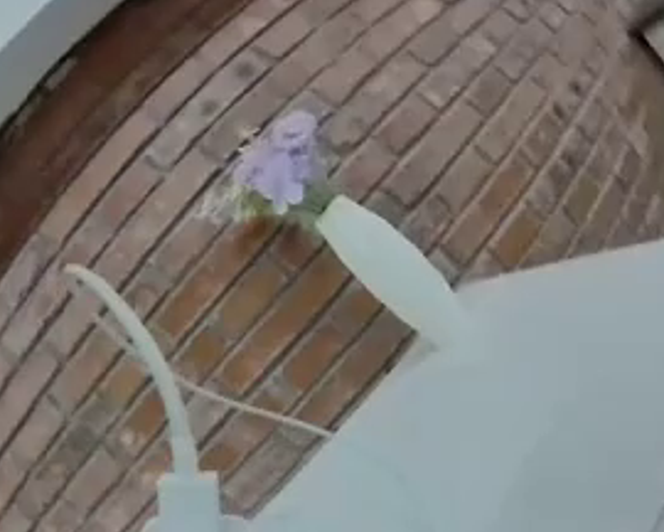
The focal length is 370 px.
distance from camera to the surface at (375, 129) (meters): 0.63
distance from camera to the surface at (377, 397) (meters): 0.51
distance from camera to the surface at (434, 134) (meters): 0.66
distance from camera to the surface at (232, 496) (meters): 0.45
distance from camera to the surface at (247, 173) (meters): 0.44
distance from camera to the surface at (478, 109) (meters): 0.70
